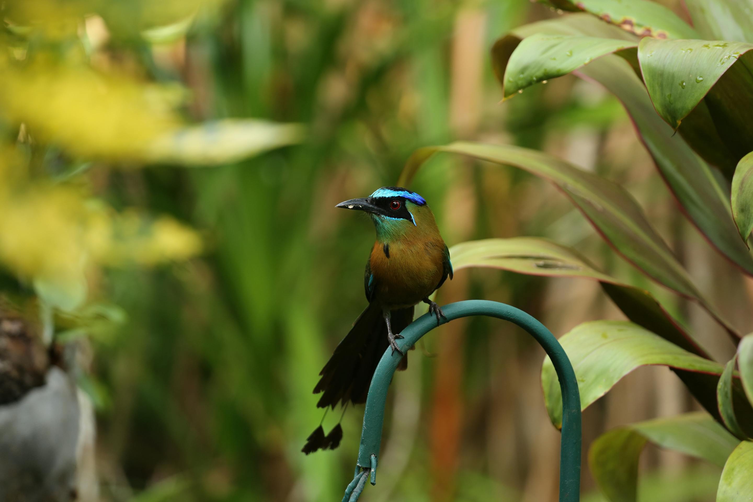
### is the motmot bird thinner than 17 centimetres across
Yes

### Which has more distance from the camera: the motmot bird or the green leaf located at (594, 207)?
The green leaf

